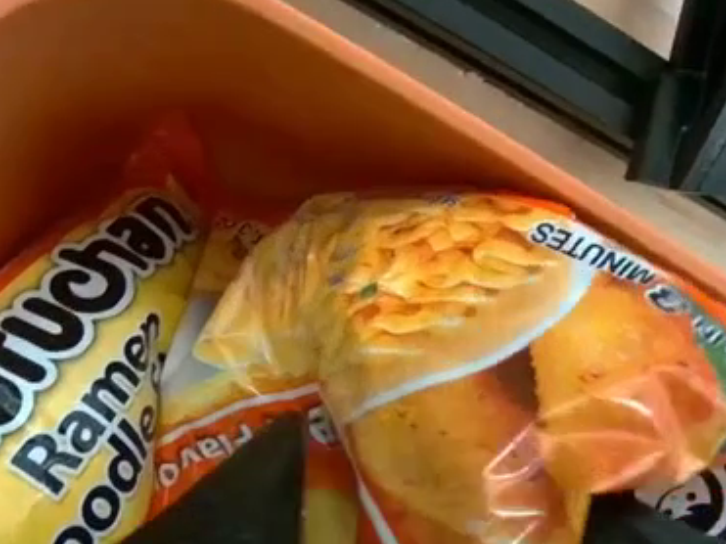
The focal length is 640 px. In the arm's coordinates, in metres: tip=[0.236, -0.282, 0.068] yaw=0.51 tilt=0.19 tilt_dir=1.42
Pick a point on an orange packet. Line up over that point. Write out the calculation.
Orange packet: at (478, 361)
Going straight down, the gripper lands at: (397, 447)
Offset right in the picture ≈ 0.003 m
Offset up in the picture ≈ 0.022 m
Picture right, in the arm's axes = (cos(yaw), sin(yaw)) = (cos(0.51), sin(0.51)) = (0.873, 0.488)
Picture up, in the arm's axes = (-sin(yaw), cos(yaw)) = (-0.488, 0.873)
Move = offset right × picture right + offset up × picture up = 0.003 × (0.873, 0.488) + 0.022 × (-0.488, 0.873) = (-0.008, 0.021) m
Goal = tip + move = (0.236, -0.282) + (-0.008, 0.021) = (0.228, -0.261) m
Distance to move = √((-0.008)² + 0.021²) = 0.022 m
Lined up before moving (within 0.02 m)? 0.022 ≥ 0.02, so no
